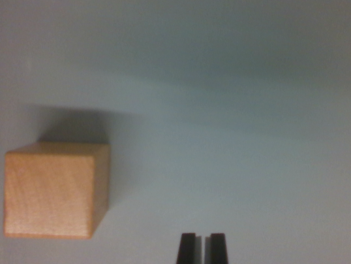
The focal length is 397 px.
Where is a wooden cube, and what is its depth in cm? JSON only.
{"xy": [54, 191], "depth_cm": 20.1}
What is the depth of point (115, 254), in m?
0.252
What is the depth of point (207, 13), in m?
0.247
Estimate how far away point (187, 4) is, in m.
0.246
